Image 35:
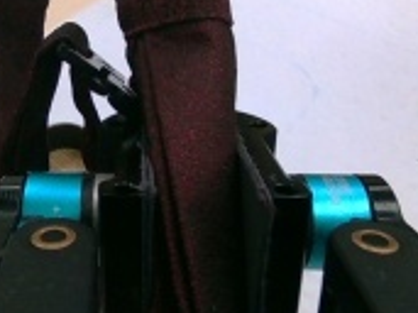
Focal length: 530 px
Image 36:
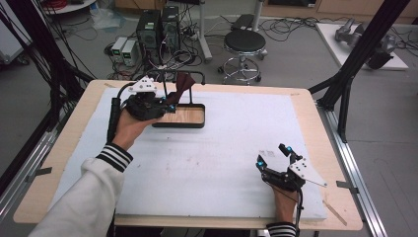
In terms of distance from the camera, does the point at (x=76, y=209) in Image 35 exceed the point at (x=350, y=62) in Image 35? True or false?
False
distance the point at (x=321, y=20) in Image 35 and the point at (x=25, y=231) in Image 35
Best guess: 418 mm.
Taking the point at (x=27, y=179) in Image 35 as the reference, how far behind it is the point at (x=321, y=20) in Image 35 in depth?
My estimate is 369 mm.
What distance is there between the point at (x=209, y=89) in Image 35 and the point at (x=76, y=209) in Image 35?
approx 29 mm
